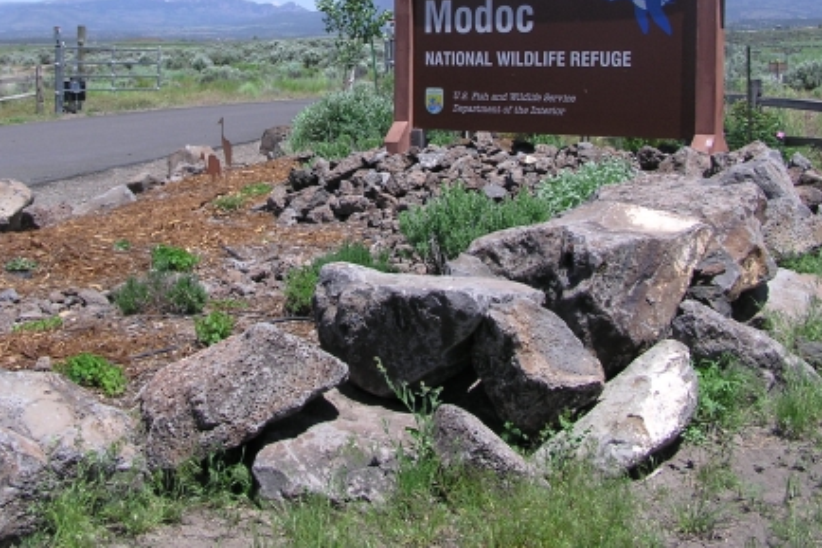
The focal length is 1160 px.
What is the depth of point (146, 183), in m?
12.828
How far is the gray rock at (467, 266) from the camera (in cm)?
609.8
